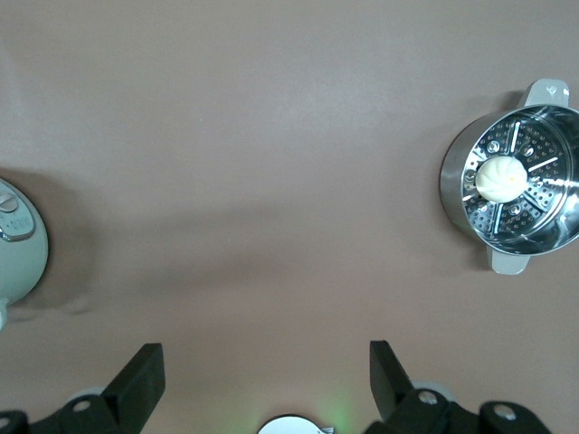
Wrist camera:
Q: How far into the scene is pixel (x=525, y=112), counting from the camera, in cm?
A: 53.9 cm
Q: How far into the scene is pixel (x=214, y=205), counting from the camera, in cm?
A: 61.2 cm
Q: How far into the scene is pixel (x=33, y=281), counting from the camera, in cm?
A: 59.3 cm
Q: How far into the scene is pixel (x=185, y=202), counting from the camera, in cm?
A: 61.1 cm
